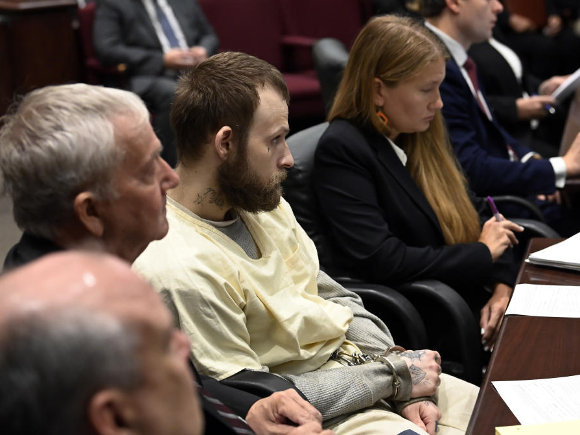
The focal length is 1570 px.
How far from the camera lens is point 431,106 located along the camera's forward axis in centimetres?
456

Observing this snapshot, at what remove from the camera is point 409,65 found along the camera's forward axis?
173 inches

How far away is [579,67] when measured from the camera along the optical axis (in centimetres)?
1211

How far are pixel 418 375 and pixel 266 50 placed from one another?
700 centimetres

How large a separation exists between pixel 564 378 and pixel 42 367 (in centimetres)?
174

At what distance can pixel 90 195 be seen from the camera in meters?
2.41

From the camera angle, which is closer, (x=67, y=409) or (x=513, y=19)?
(x=67, y=409)

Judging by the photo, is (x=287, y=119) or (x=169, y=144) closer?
(x=287, y=119)

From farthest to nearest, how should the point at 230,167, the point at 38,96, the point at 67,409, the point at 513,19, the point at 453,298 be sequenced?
the point at 513,19, the point at 453,298, the point at 230,167, the point at 38,96, the point at 67,409

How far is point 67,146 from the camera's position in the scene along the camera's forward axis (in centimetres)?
235

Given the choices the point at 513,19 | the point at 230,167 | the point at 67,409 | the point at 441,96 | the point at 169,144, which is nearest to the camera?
the point at 67,409

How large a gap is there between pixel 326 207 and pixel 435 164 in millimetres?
555

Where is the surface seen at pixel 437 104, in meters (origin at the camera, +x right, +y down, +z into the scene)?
(0.43, -0.33, 4.58)

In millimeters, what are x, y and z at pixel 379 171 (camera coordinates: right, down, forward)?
(251, -129, 4421)

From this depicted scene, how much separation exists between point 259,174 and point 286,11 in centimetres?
734

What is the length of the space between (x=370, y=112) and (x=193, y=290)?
1570 millimetres

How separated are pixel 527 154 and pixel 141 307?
5.22 meters

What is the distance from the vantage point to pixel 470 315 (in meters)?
4.17

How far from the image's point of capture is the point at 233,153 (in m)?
3.35

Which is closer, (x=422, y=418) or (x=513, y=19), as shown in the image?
(x=422, y=418)

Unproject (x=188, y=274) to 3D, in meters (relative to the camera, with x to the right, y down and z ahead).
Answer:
(-0.20, 0.11, 3.02)

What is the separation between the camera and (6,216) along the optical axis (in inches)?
326

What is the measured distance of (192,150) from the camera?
11.0 ft
